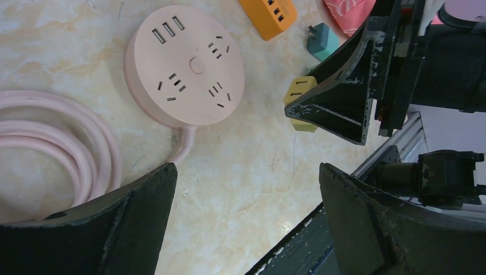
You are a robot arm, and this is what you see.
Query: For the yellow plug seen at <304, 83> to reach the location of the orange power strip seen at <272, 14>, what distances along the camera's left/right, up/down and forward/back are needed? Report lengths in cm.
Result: Left by 2.9 cm / up by 8.9 cm / forward by 3.5 cm.
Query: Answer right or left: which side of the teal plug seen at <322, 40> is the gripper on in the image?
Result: Left.
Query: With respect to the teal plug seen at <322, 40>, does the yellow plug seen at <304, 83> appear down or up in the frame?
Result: Down.
